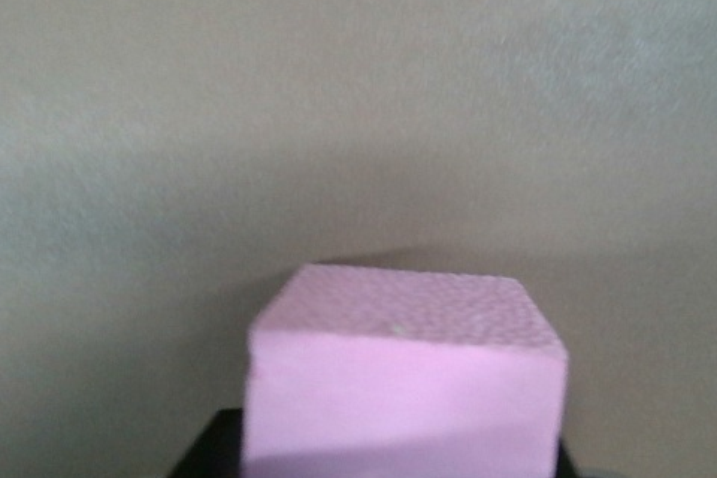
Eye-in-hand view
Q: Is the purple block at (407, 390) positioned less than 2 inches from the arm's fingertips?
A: no
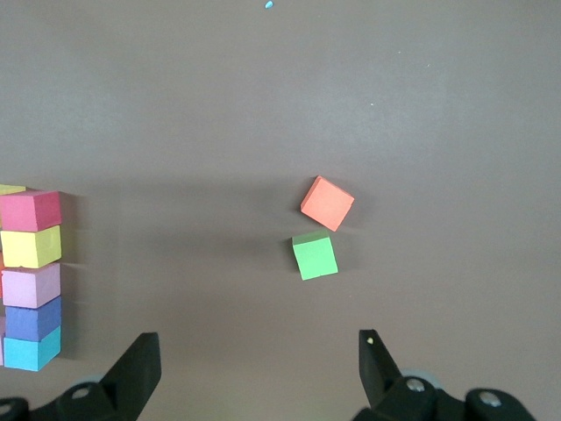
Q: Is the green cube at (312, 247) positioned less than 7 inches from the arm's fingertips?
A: no
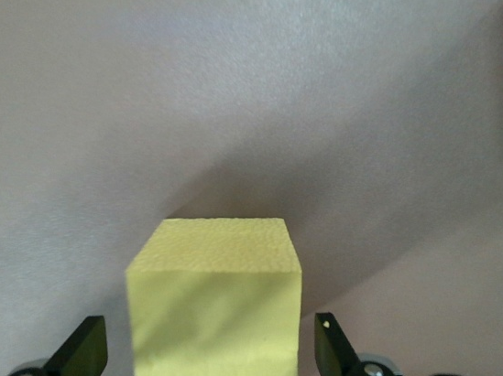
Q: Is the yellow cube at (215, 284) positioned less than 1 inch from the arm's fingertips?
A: no
